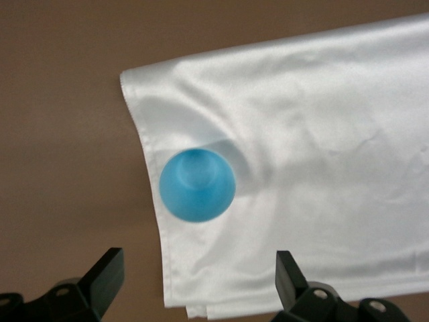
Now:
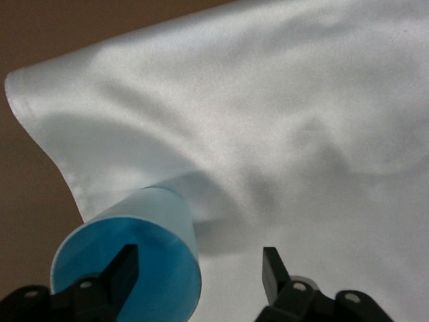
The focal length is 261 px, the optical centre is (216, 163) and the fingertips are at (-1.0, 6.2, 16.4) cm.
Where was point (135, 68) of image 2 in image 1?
[197, 74]
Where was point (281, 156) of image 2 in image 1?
[278, 134]
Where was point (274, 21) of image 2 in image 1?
[279, 55]
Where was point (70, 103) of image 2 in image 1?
[159, 91]
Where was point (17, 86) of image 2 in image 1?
[129, 79]
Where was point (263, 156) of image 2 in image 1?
[267, 133]
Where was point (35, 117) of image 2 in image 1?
[136, 98]
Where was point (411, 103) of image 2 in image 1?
[353, 109]
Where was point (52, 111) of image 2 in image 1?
[147, 95]
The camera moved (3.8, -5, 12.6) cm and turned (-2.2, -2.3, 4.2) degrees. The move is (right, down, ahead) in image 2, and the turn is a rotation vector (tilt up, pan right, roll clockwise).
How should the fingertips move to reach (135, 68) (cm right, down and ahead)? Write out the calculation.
In image 1: (197, 74)
Lens distortion: small
Corrected for the turn = (197, 74) rotated by (2.2, 2.3, -4.2) degrees = (200, 64)
Shift in x = 200 - 135 = 65 px
Pixels from centre = 200 - 216 = -16 px
Depth = (focal length * move right - pixels from centre * move ahead) / shift = (261 * 3.8 - (-16) * 12.6) / 65 = (991.8 - (-201.6)) / 65 = 1193.4 / 65 = 18.4 cm
Right of the camera = (x - centre x) * depth / focal length = (135 - 216) * 18.4 / 261 = -5.7 cm
Down from the camera = (y - centre y) * depth / focal length = (68 - 163) * 18.4 / 261 = -6.7 cm
Offset = (right, down, depth) - fingertips = (-5.7, -6.7, 18.4) - (-1.0, 6.2, 16.4) = (-4.7, -12.9, 2.0) cm
Between the fingers? no
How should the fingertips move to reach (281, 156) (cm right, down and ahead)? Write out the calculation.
In image 1: (278, 134)
Lens distortion: small
Corrected for the turn = (278, 134) rotated by (2.2, 2.3, -4.2) degrees = (287, 119)
Shift in y = 119 - 156 = -37 px
Pixels from centre = 119 - 163 = -44 px
Depth = (focal length * move down - pixels from centre * move ahead) / shift = (261 * (-5) - (-44) * 12.6) / (-37) = (-1305 - (-554.4)) / (-37) = -750.6 / (-37) = 20.3 cm
Right of the camera = (x - centre x) * depth / focal length = (281 - 216) * 20.3 / 261 = 5.1 cm
Down from the camera = (y - centre y) * depth / focal length = (156 - 163) * 20.3 / 261 = -0.5 cm
Offset = (right, down, depth) - fingertips = (5.1, -0.5, 20.3) - (-1.0, 6.2, 16.4) = (6.1, -6.7, 3.9) cm
Between the fingers? no
